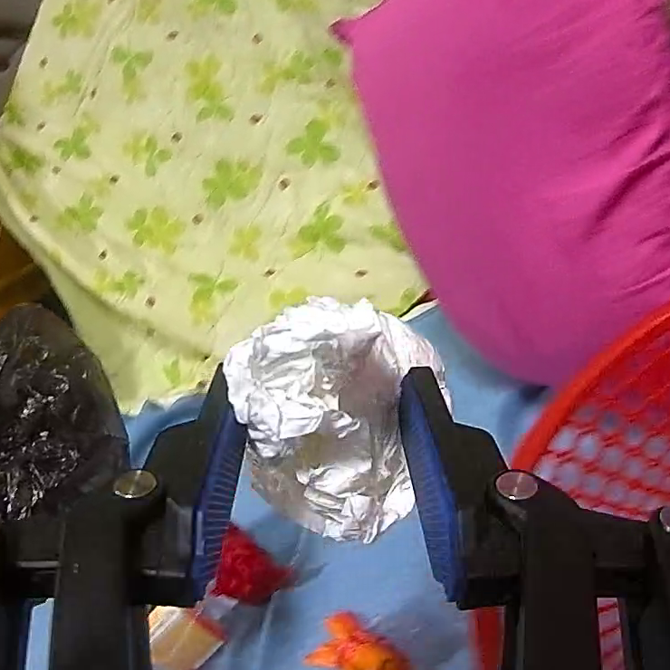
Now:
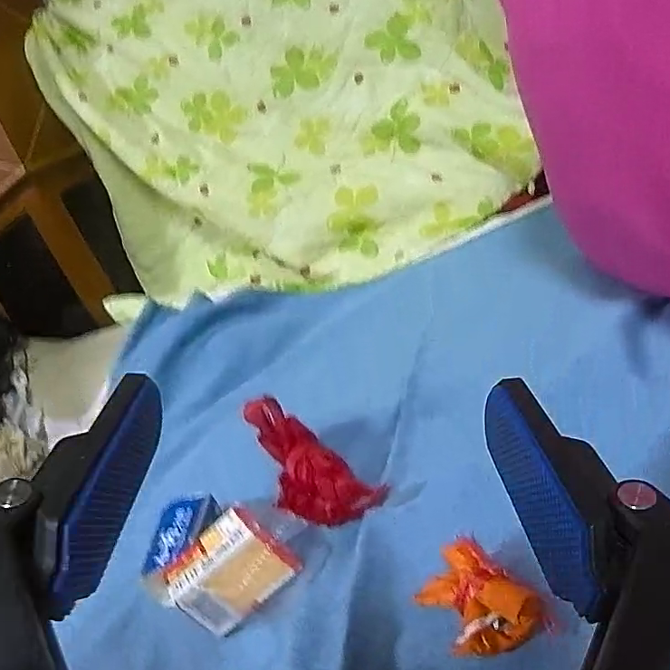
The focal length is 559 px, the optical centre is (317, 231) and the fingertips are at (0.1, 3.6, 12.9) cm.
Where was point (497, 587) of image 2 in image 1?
[366, 651]
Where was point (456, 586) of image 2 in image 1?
[336, 650]
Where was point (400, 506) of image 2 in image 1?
[303, 586]
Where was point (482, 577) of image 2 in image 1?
[354, 642]
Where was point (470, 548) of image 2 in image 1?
[347, 619]
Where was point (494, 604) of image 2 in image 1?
[363, 663]
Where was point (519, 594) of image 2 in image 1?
[383, 656]
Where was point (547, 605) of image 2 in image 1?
[411, 664]
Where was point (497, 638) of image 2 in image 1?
out of view
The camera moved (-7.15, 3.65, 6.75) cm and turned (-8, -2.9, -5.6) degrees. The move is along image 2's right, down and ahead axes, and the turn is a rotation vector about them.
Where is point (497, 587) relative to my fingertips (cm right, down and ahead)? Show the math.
In image 1: (366, 651)
Lens distortion: too large to triangulate
Depth by eye ≈ 22.7 cm
Right of the camera ≈ 9.0 cm
Down from the camera ≈ 17.8 cm
Offset = (right, down, depth) - fingertips = (9.0, 17.8, 22.7) - (0.1, 3.6, 12.9) = (8.9, 14.2, 9.8) cm
Is that point where the fingertips would close? no
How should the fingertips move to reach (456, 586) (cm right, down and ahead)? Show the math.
In image 1: (336, 650)
Lens distortion: too large to triangulate
Depth by eye ≈ 24.6 cm
Right of the camera ≈ 7.4 cm
Down from the camera ≈ 18.8 cm
Offset = (right, down, depth) - fingertips = (7.4, 18.8, 24.6) - (0.1, 3.6, 12.9) = (7.3, 15.2, 11.7) cm
Is that point where the fingertips would close? no
